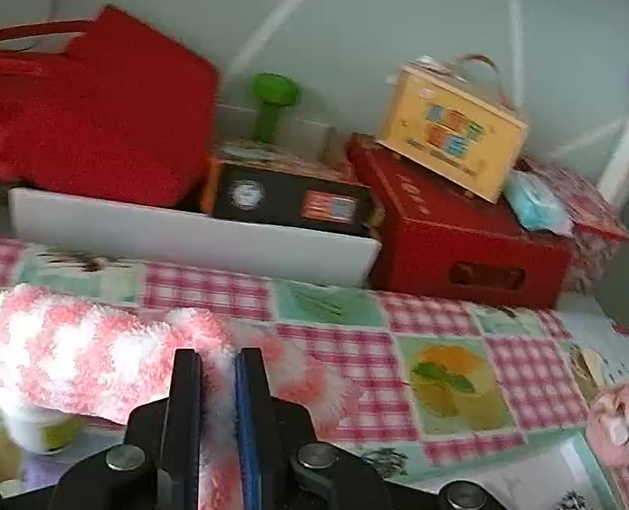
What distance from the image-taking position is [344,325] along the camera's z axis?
48.2cm

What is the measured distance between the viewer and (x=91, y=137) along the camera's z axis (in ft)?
1.416

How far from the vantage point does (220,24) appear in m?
0.662

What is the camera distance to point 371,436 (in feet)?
1.287

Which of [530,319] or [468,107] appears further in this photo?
[468,107]

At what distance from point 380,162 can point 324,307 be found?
30.8 cm

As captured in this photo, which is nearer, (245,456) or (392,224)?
(245,456)

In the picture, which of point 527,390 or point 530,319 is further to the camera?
point 530,319

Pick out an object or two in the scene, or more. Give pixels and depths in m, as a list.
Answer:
- patchwork cloth (341, 352): 0.454 m
- fuzzy pink-and-white sock (71, 356): 0.127 m
- tray (190, 237): 0.502 m

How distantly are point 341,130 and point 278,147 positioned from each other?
12.5 centimetres

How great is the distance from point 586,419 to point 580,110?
632mm

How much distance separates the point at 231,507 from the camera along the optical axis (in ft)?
0.340

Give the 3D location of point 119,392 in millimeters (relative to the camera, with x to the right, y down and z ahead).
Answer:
(-53, 39, 124)

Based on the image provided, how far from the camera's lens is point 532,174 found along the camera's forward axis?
2.550 feet

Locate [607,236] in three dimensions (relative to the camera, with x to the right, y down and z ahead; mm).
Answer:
(537, -27, 768)

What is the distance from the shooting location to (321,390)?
0.441 feet

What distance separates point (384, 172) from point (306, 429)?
0.627 metres

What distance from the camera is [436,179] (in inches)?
28.78
